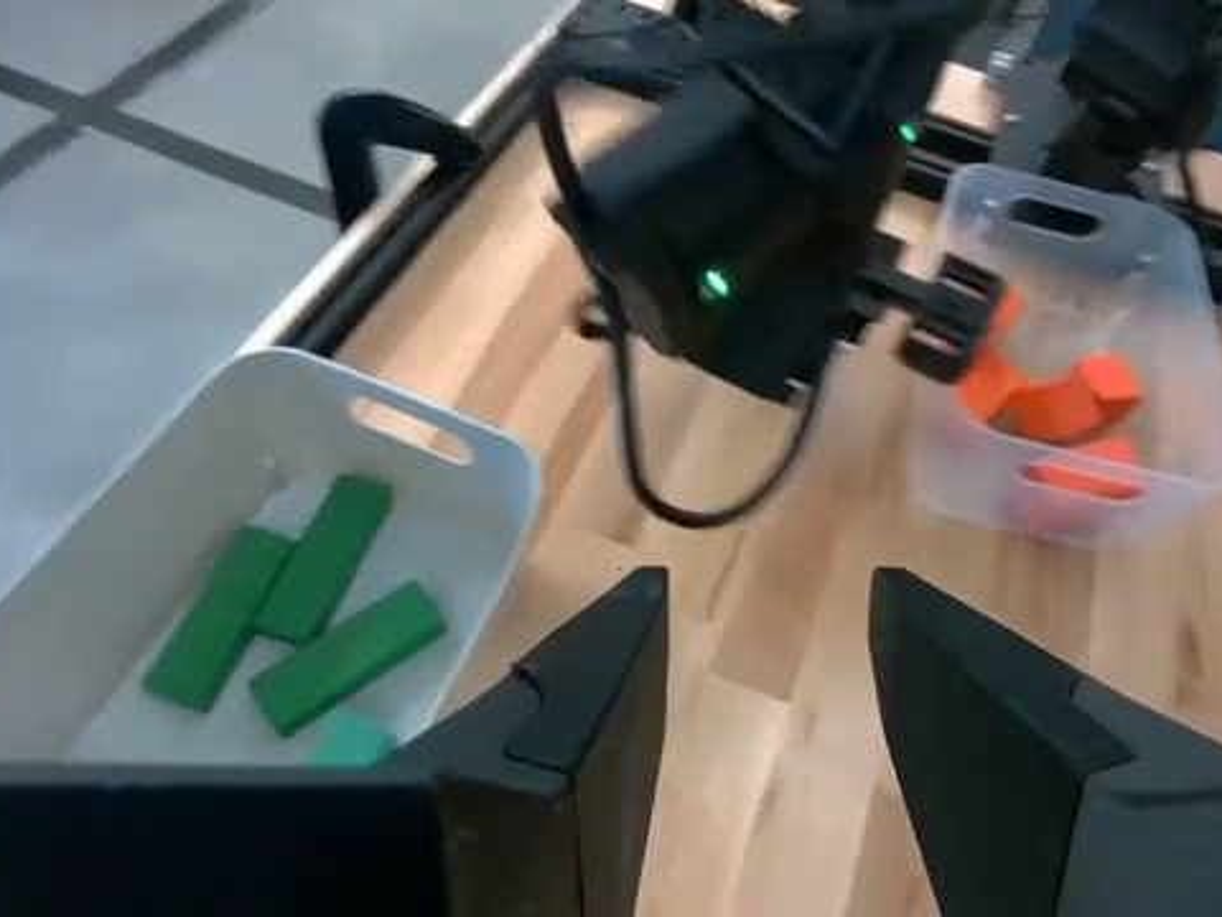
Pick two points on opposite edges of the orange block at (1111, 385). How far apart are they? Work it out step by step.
Actual size ≈ 3.8 cm
Endpoints: (1095, 355), (1127, 413)
Size in the image = √((1127 − 1095)² + (413 − 355)²) = 66 px
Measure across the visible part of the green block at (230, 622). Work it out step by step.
Actual size ≈ 2.6 cm
Endpoints: (196, 602), (251, 634)
Size in the image = √((251 − 196)² + (634 − 602)²) = 64 px
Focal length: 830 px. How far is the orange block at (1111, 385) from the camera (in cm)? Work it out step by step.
Distance from the camera = focal length × actual size ÷ size in the image = 830 × 3.8 ÷ 66 = 47.8 cm
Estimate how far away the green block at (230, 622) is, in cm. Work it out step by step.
Distance from the camera = focal length × actual size ÷ size in the image = 830 × 2.6 ÷ 64 = 33.7 cm
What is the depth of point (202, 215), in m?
1.563
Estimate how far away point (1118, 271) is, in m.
0.501
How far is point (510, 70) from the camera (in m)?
0.551
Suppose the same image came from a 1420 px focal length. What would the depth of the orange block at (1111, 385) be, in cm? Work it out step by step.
Distance from the camera = focal length × actual size ÷ size in the image = 1420 × 3.8 ÷ 66 = 81.8 cm
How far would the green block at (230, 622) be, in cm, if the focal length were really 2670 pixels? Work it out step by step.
Distance from the camera = focal length × actual size ÷ size in the image = 2670 × 2.6 ÷ 64 = 108.5 cm
